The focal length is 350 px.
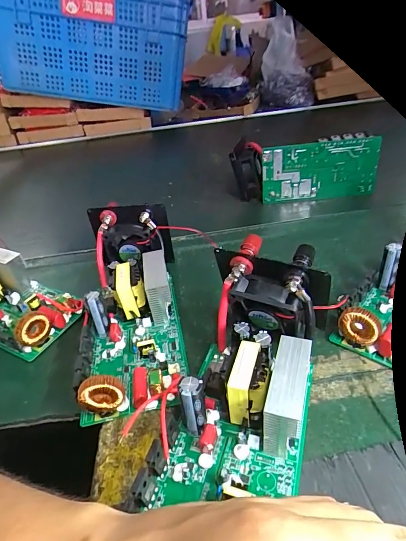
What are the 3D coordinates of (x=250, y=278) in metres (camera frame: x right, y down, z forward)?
(0.041, 0.007, 0.298)

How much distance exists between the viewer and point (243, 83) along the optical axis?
1295mm

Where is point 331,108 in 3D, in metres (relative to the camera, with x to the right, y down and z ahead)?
(0.440, -0.554, 1.178)

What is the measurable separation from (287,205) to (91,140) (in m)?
0.910

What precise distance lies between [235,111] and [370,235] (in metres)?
0.843

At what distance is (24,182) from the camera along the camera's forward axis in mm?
1263

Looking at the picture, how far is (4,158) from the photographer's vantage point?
1.220 metres

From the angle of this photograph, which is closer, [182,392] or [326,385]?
[182,392]

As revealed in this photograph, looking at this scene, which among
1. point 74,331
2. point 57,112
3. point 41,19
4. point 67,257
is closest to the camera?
point 74,331

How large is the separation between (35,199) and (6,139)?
0.219 m

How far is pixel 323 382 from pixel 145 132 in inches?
44.09

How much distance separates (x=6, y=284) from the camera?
0.432m

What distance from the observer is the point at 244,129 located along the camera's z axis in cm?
123.0

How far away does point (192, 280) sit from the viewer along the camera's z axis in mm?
437

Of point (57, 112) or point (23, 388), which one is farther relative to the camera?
point (57, 112)

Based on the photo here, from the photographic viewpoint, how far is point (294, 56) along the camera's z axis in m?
1.130

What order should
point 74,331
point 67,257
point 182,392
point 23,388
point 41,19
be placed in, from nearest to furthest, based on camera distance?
point 182,392, point 23,388, point 74,331, point 67,257, point 41,19

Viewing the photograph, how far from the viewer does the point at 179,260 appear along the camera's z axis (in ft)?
1.569

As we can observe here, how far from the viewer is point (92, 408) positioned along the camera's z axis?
11.02 inches

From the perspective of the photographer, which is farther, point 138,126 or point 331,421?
point 138,126

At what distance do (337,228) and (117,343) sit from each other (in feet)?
1.116

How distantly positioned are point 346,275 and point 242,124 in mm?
942

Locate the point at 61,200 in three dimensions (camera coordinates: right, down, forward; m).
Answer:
(-0.539, -0.266, 1.313)
